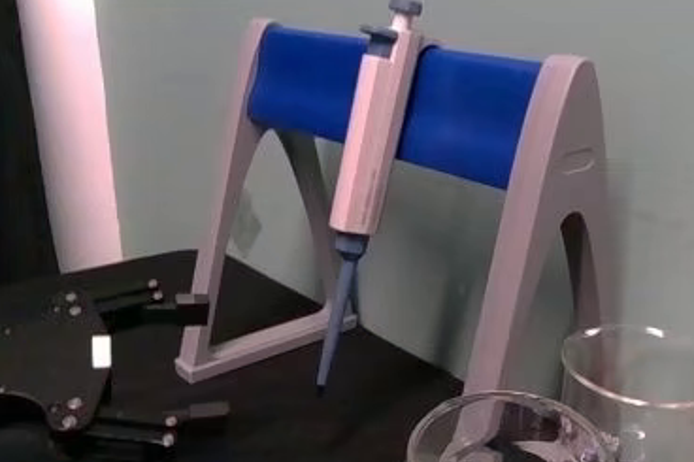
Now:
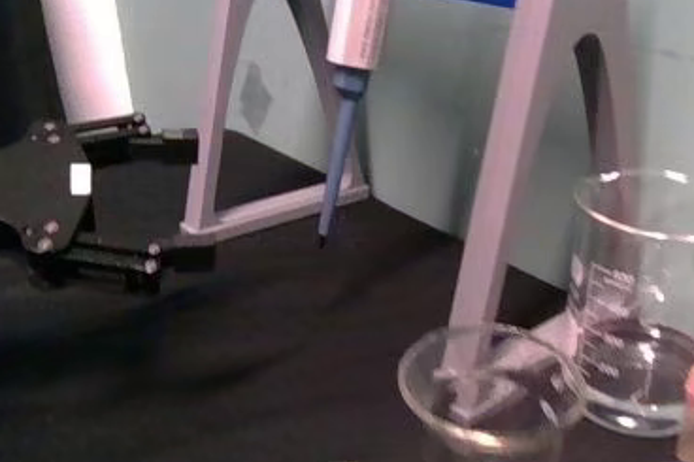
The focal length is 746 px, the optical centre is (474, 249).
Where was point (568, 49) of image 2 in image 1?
[556, 226]
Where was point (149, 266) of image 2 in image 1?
[167, 439]
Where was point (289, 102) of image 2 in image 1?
[279, 230]
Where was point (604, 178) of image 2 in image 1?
[587, 333]
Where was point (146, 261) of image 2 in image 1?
[163, 434]
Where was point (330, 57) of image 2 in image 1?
[334, 223]
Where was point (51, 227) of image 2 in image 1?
[75, 403]
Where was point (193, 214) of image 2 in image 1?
[188, 350]
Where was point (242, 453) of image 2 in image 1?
out of view
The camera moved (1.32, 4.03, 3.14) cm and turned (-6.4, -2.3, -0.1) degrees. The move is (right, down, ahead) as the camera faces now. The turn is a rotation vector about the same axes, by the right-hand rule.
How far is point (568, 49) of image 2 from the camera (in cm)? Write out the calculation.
Same point in image 1: (556, 226)
Lens distortion: small
Without the rotation = (556, 226) rotated by (6.4, 2.3, 0.1) degrees = (588, 142)
Shift in y = 142 - 49 = 93 px
Pixels from centre = 142 - 249 = -107 px
Depth = (focal length * move down - pixels from centre * move ahead) / shift = (746 * 4.03 - (-107) * 3.14) / 93 = (3006.38 - (-335.98)) / 93 = 3342.36 / 93 = 35.9 cm
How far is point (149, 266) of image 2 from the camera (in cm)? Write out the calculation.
Same point in image 1: (167, 439)
Lens distortion: small
Without the rotation = (167, 439) rotated by (6.4, 2.3, 0.1) degrees = (207, 350)
Shift in y = 350 - 266 = 84 px
Pixels from centre = 350 - 249 = 101 px
Depth = (focal length * move down - pixels from centre * move ahead) / shift = (746 * 4.03 - 101 * 3.14) / 84 = (3006.38 - 317.14) / 84 = 2689.24 / 84 = 32.0 cm
